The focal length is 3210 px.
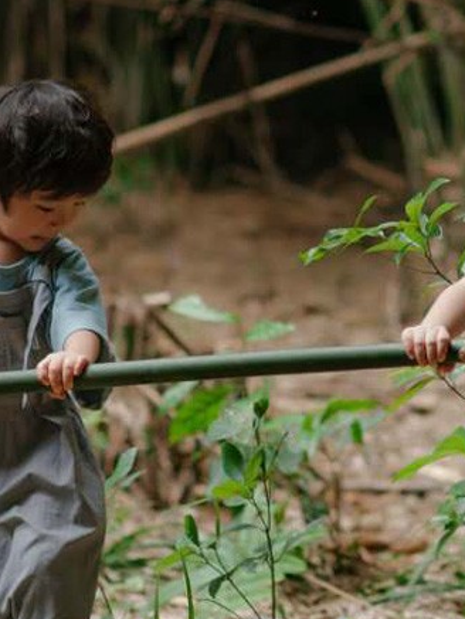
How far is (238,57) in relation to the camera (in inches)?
521

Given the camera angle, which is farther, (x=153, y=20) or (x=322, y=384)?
(x=153, y=20)

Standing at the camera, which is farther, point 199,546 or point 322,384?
point 322,384

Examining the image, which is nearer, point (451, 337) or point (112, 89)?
point (451, 337)

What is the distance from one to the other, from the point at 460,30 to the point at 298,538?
470 cm

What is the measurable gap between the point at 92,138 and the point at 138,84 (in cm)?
818

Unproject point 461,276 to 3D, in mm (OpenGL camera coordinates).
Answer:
(305, 43, -4271)

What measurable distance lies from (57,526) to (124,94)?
823 cm

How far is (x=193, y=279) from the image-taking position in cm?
1061

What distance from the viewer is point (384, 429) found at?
795cm

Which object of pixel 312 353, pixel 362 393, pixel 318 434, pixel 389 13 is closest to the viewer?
pixel 312 353

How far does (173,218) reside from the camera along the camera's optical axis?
1183cm

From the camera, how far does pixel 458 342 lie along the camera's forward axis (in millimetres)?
3706

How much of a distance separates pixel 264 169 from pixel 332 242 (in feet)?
29.0

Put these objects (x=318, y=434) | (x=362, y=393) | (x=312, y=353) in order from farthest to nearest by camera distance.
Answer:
1. (x=362, y=393)
2. (x=318, y=434)
3. (x=312, y=353)

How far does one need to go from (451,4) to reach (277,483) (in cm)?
291

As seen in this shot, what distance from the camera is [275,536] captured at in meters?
5.54

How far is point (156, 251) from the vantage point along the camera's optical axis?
36.6ft

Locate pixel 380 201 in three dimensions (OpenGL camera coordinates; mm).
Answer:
(560, 407, -12139)

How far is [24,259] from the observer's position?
14.4 ft

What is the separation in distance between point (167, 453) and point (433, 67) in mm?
4811

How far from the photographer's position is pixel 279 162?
13.7m

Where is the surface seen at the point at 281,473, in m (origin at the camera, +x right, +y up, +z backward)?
(0.10, -0.33, -6.45)
